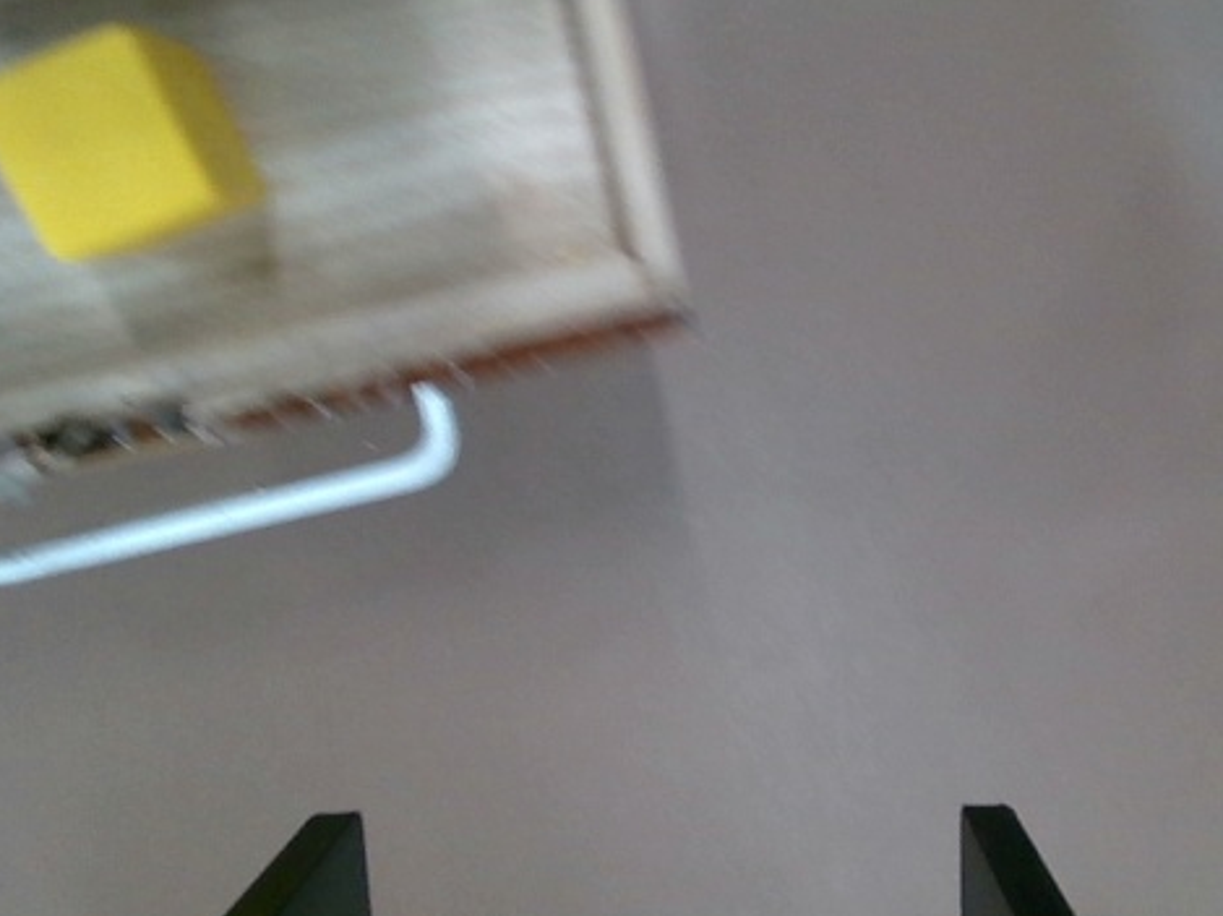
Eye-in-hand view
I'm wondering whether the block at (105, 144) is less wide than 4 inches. yes
